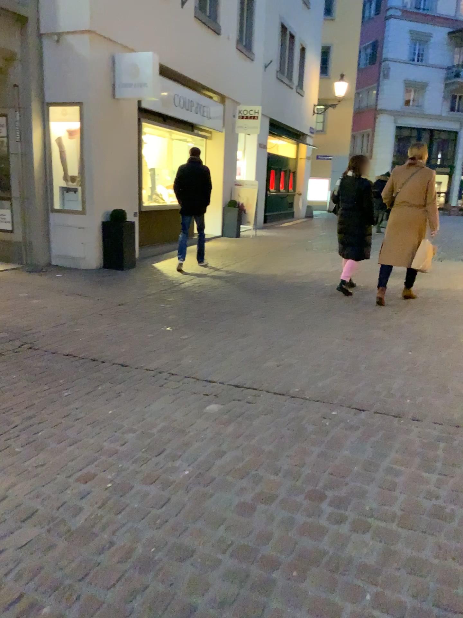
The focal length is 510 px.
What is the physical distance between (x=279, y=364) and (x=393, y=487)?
159cm

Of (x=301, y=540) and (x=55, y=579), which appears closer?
(x=55, y=579)

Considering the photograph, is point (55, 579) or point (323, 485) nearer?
point (55, 579)

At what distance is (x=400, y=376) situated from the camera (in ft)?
11.0

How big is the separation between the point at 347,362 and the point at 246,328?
117 centimetres

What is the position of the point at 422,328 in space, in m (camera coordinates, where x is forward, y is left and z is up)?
(4.38, -1.64, -0.22)

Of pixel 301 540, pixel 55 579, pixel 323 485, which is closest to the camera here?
pixel 55 579

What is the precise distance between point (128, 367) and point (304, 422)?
1.47 metres

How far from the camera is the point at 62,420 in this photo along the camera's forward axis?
2.85 metres

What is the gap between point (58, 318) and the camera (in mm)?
4984

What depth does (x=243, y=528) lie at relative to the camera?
1912 millimetres

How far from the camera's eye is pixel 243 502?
81.5 inches

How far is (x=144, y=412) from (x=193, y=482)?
792 mm

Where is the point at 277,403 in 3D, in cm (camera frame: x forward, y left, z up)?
(302, -28, -60)

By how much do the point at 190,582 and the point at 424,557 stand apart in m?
0.80

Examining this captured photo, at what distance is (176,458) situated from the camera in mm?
2416

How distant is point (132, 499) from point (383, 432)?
130cm

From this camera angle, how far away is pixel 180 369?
3596 millimetres

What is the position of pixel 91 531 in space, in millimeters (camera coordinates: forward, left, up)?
(1924, 524, -863)

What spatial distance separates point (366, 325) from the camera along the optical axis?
15.0 feet

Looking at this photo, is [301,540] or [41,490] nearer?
[301,540]

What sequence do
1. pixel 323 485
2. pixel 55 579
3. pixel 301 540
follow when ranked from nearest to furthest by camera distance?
pixel 55 579 < pixel 301 540 < pixel 323 485

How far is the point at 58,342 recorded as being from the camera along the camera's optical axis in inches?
168
